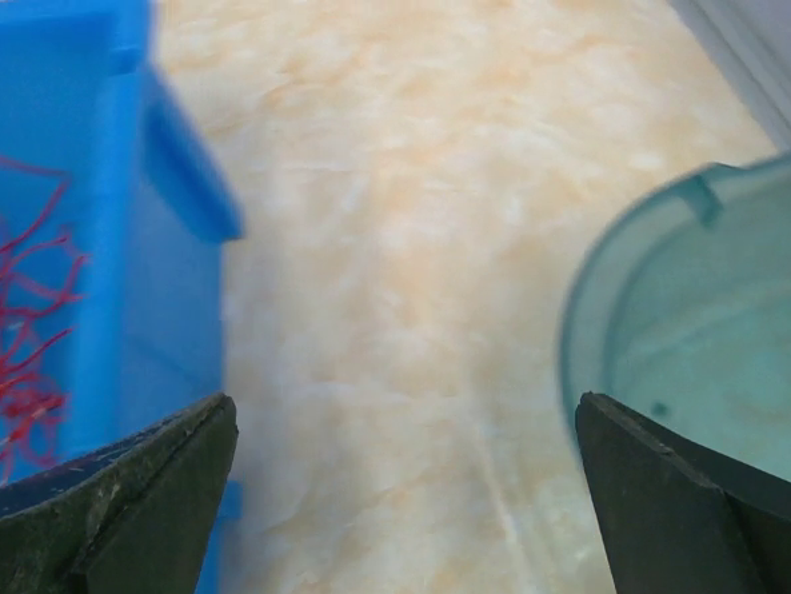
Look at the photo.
Tell me the along-axis distance from the gripper's tips to the blue bin at column 22, row 79. Answer in inches. Tell me briefly.

Close to 5.3 inches.

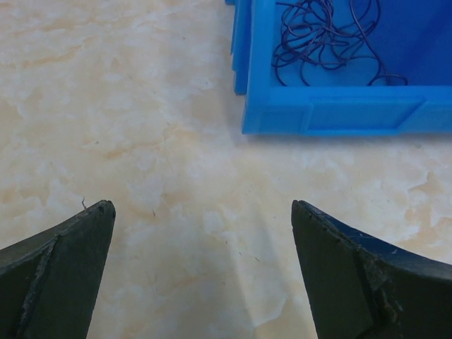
Tell me the along-axis distance from the gripper's tips to the blue bin at column 432, row 39. Answer in inches. Tell me briefly.

Close to 5.1 inches.

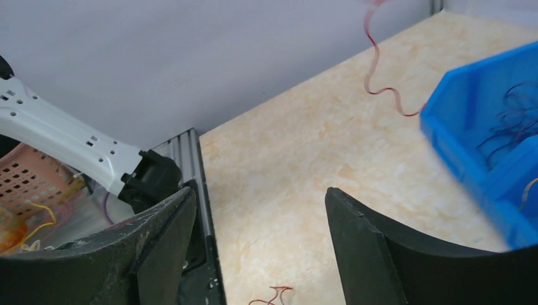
Tell me the along-axis distance from the gripper's tips to the blue bin at column 465, row 103. Answer in inches. Tell me briefly.

Close to 8.6 inches.

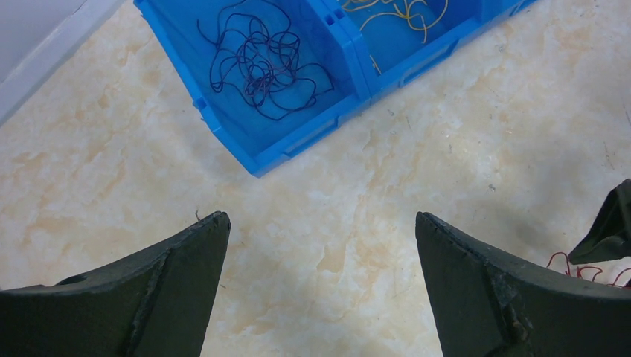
Tell me the along-axis distance from the gripper's tips to the blue bin at column 266, row 132. Answer in inches. Tell me briefly.

Close to 8.7 inches.

